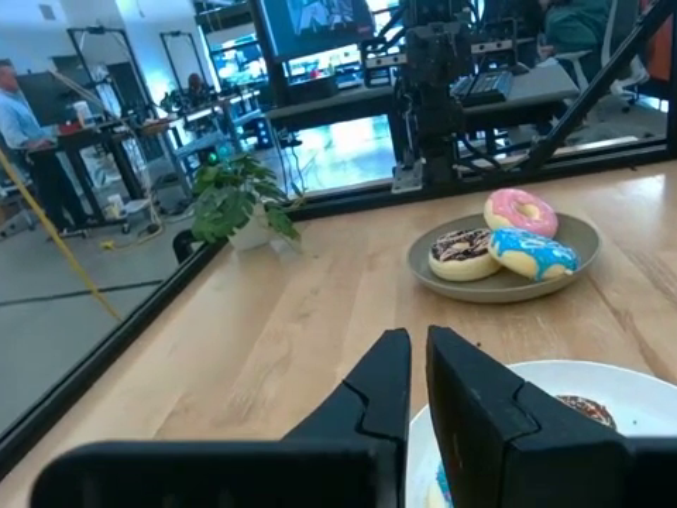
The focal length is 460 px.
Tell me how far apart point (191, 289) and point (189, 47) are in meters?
4.269

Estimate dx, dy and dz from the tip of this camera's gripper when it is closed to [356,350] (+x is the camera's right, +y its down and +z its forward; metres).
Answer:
(-0.001, 0.068, 0.307)

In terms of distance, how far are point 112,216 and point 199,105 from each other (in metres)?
1.197

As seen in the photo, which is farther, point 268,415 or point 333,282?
point 333,282

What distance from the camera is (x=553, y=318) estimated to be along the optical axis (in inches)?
15.13

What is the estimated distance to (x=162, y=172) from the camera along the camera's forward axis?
13.107 ft

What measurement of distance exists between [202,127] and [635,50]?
3938 millimetres

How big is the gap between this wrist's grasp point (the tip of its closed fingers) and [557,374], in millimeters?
244

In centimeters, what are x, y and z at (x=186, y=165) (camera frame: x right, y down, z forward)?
(-129.7, -75.8, 402.9)

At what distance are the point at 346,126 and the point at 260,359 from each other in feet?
3.432

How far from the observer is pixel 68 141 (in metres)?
3.695

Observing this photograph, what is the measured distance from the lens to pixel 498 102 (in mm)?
1058

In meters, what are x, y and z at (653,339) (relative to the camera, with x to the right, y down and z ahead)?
(0.241, 0.065, 0.330)

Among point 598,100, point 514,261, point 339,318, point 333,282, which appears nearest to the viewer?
point 514,261

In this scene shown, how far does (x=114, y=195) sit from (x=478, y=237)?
3950 mm

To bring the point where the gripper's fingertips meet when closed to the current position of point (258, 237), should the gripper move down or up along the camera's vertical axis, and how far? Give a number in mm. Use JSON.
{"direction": "up", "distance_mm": 44}

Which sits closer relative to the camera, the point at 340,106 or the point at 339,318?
the point at 339,318

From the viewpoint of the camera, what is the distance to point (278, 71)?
121.6cm

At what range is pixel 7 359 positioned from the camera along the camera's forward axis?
2522mm

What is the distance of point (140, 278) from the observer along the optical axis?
3.034 meters

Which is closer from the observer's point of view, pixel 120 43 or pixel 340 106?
pixel 340 106

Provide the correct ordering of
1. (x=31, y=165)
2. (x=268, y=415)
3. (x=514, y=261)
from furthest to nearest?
(x=31, y=165) → (x=514, y=261) → (x=268, y=415)

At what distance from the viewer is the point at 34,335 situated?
272.0cm

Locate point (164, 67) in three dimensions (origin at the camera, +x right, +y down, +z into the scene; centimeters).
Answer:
(-155.8, -167.9, 421.4)

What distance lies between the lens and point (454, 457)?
81 millimetres

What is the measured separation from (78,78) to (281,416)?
4566 millimetres

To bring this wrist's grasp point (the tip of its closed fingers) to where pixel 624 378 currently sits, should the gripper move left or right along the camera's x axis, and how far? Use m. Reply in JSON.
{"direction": "right", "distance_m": 0.167}
